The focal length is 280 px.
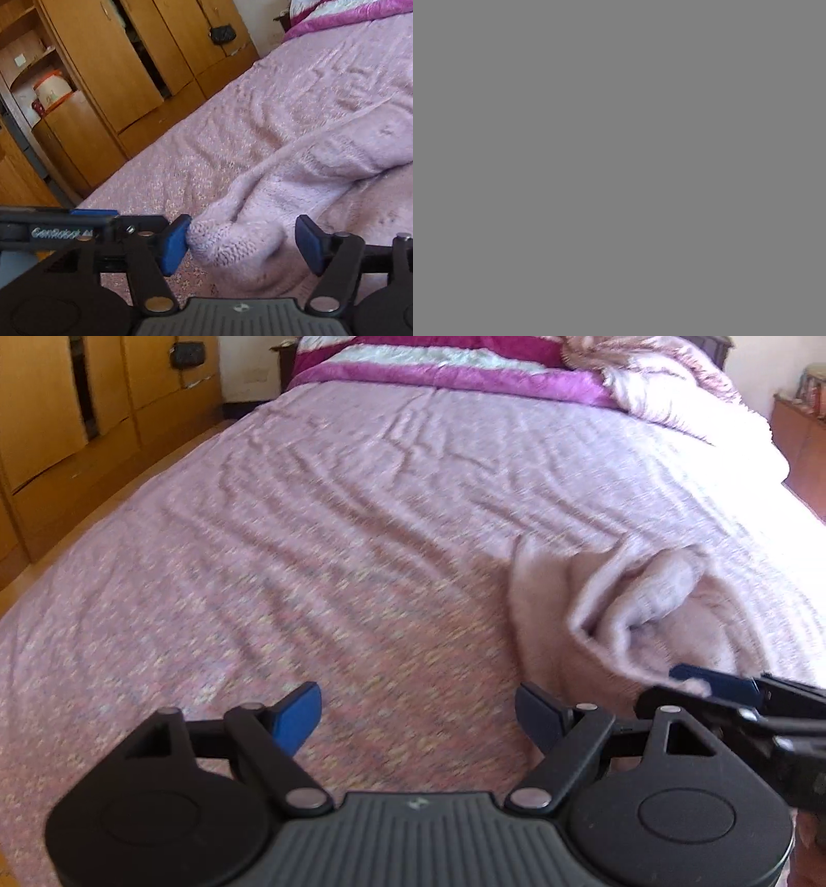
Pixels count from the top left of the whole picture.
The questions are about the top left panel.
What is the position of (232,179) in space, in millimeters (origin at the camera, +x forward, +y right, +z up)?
(375, 34, -16)

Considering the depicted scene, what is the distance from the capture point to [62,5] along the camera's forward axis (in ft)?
4.719

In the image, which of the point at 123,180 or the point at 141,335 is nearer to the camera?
the point at 141,335

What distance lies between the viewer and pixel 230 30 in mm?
2309

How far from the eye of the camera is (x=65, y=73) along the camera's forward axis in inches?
69.70

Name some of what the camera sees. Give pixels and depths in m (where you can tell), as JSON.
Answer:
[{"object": "pale pink knitted sweater", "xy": [412, 175]}, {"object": "pink bedsheet", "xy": [374, 62], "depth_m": 0.477}]

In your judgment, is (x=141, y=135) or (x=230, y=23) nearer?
(x=141, y=135)

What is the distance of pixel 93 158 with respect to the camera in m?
1.972

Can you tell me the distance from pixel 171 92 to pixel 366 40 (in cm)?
155.7

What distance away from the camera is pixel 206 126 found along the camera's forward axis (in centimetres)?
64.8

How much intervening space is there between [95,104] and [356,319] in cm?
198.9

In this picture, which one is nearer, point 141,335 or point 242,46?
point 141,335

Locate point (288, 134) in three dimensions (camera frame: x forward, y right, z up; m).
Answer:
(0.388, 0.117, 0.047)

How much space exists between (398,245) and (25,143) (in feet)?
8.104

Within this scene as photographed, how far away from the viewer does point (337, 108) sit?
1.290 feet

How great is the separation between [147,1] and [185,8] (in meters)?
0.371

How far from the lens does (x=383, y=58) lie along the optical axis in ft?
1.550

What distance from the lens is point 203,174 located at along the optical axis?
434 mm
